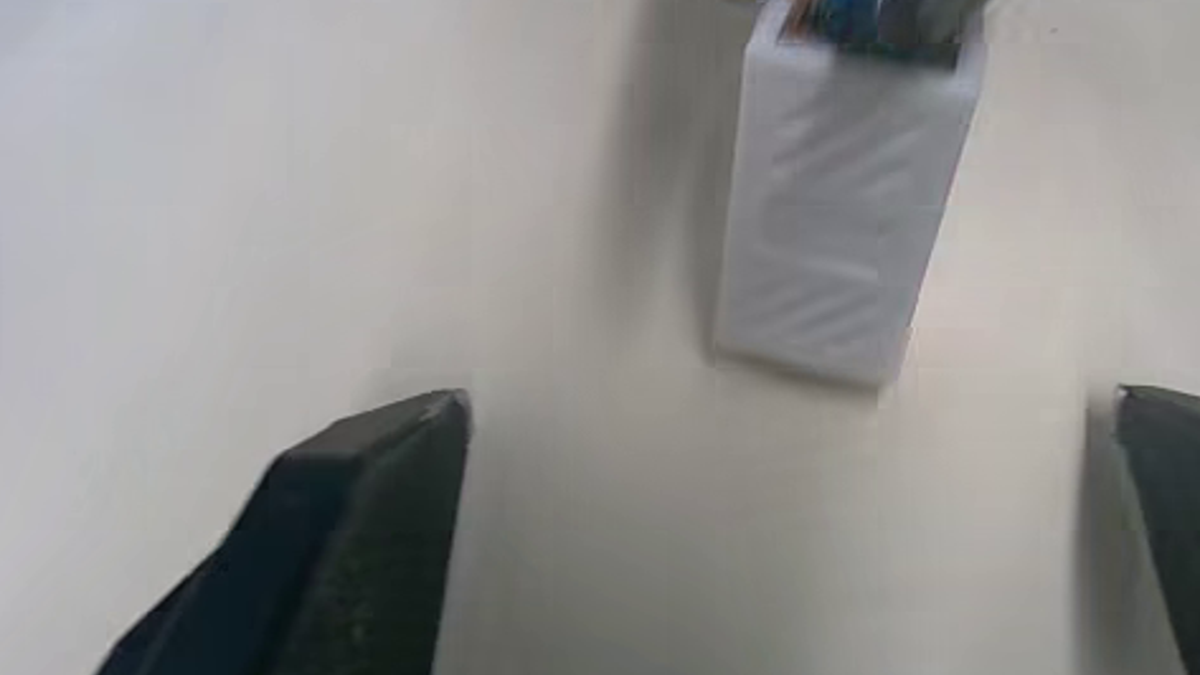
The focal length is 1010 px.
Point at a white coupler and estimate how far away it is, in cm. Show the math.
Pixel: (835, 204)
Endpoints: (731, 174), (944, 207)
Apparent span = sqrt((944 - 731)^2 + (207 - 174)^2) = 216 px
True span: about 2.0 cm
Distance from the camera = focal length * true span / apparent span = 1010 * 2.0 / 216 = 9.4 cm
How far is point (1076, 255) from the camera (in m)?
0.123
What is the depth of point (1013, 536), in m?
0.106
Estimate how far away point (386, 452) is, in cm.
7.8
